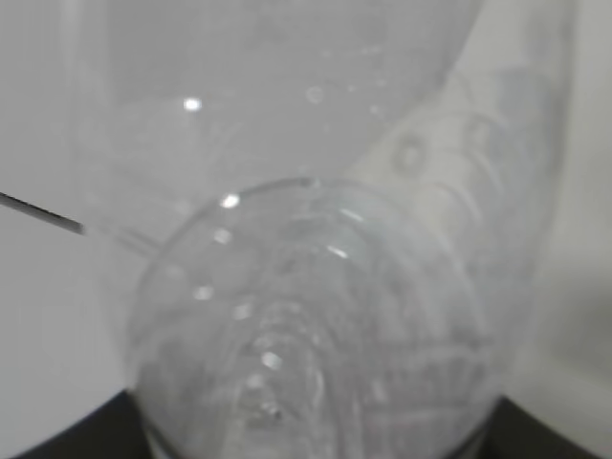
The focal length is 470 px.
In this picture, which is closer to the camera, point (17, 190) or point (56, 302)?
point (17, 190)

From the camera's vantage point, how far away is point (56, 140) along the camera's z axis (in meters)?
0.326

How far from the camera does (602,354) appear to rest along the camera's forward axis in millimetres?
177

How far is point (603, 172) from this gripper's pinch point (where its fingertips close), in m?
0.167

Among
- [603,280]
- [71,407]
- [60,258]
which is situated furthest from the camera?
[71,407]

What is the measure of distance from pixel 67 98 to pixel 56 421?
25.1 centimetres

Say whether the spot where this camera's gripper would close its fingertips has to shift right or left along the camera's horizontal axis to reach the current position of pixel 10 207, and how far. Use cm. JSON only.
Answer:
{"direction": "left", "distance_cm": 20.8}

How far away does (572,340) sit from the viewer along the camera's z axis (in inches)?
7.54

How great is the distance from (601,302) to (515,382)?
0.051m

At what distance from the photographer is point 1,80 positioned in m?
0.311

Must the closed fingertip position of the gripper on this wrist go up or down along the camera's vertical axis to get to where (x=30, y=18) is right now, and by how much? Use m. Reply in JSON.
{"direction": "up", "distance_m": 0.161}

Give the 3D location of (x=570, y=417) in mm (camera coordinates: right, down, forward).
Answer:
(100, 77, 179)

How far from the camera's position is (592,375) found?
178mm

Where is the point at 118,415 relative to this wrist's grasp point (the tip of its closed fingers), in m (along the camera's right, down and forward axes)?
(-0.032, -0.003, -0.045)

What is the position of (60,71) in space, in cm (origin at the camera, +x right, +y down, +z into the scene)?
(-16.3, -9.4, 31.5)

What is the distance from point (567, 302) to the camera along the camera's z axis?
0.200 m

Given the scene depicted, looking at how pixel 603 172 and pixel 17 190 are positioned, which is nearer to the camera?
pixel 603 172

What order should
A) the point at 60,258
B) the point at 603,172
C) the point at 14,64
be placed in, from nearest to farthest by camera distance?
the point at 603,172 < the point at 14,64 < the point at 60,258

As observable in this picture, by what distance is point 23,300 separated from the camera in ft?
1.139

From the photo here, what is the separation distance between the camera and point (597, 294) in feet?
0.622

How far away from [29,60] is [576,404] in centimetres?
35.8

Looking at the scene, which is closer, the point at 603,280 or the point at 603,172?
the point at 603,280

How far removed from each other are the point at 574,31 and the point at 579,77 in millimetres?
36

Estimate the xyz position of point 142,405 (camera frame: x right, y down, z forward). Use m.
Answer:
(-0.027, 0.032, 0.079)

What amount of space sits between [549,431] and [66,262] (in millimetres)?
348

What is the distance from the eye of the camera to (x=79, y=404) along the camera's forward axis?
0.377m

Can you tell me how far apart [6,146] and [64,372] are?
0.175 meters
